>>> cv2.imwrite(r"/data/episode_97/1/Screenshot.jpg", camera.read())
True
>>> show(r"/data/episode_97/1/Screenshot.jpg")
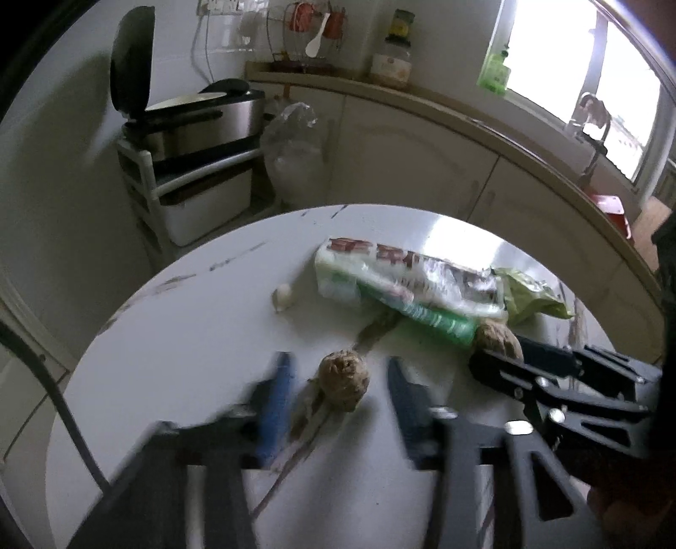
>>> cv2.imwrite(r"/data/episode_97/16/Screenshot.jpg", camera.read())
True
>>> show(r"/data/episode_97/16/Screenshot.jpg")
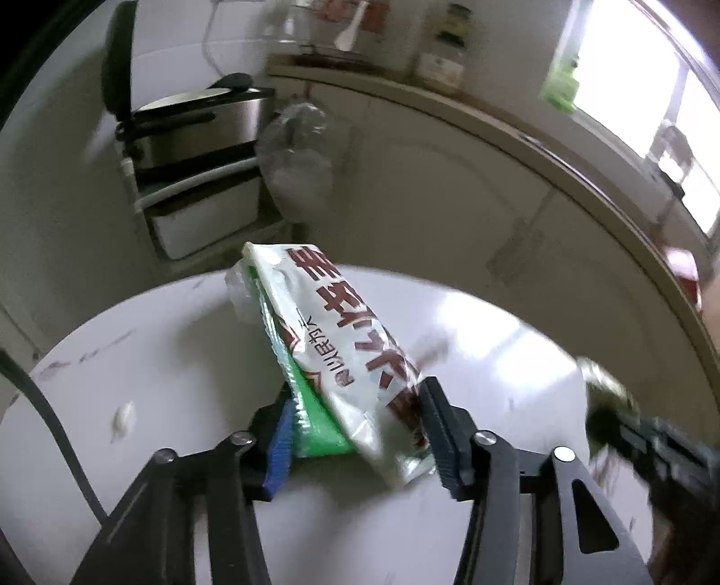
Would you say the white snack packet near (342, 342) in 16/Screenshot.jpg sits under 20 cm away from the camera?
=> Yes
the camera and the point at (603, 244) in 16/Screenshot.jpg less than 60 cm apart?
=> Yes
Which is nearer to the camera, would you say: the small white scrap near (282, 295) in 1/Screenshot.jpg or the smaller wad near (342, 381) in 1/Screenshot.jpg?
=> The smaller wad
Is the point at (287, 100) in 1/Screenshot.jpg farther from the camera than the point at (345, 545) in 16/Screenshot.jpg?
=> Yes
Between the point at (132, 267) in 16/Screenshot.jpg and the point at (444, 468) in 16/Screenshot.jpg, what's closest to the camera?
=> The point at (444, 468) in 16/Screenshot.jpg
